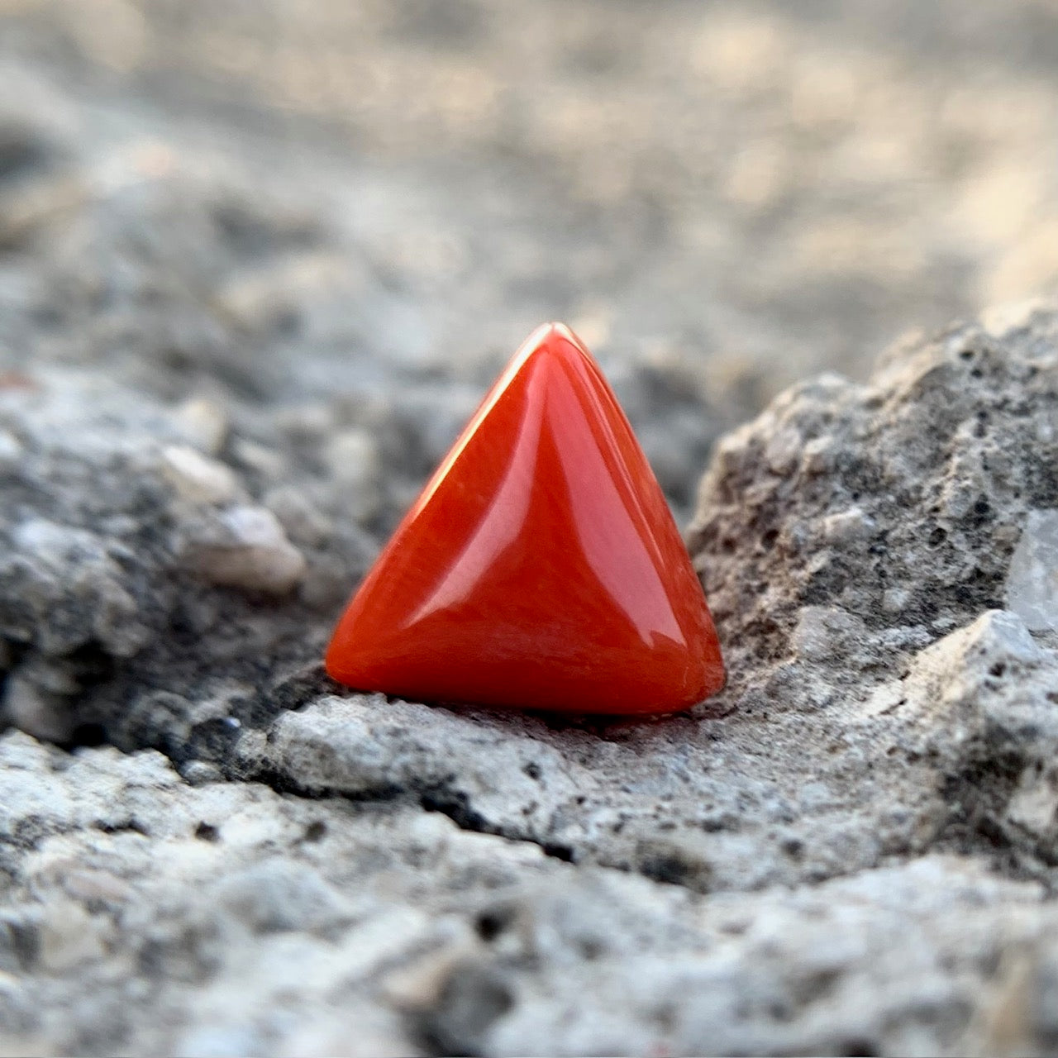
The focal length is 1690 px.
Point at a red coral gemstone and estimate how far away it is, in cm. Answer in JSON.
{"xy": [536, 562], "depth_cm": 5.1}
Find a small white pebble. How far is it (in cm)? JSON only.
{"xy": [250, 552], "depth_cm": 6.0}
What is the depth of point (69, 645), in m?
0.056
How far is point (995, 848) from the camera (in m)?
0.045
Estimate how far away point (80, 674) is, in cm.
5.7
